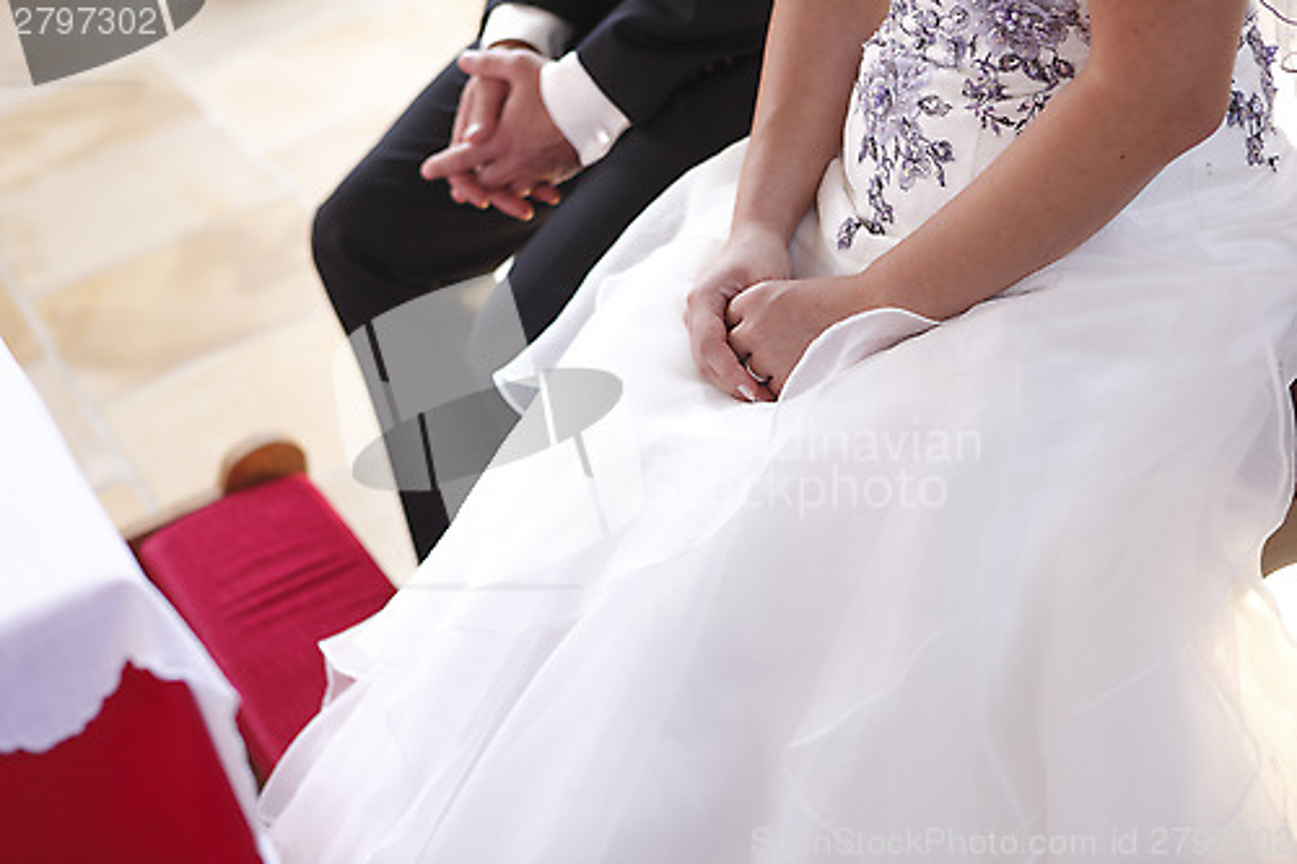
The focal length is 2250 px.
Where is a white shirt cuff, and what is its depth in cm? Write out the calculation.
Pixel: (582, 110)
Opposite edges: (551, 63), (605, 154)
Apparent size = √((605 - 551)² + (154 - 63)²) = 106 px
True size ≈ 12.6 cm
Distance from the camera = focal length × true size / apparent size = 2250 × 12.6 / 106 = 267.5 cm
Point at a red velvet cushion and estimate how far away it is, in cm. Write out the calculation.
Pixel: (268, 598)
Opposite edges: (250, 489), (273, 766)
Apparent size = √((273 - 250)² + (766 - 489)²) = 278 px
True size ≈ 33.1 cm
Distance from the camera = focal length × true size / apparent size = 2250 × 33.1 / 278 = 267.9 cm
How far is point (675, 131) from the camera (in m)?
2.681
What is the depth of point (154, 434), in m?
3.483
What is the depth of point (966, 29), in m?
2.181
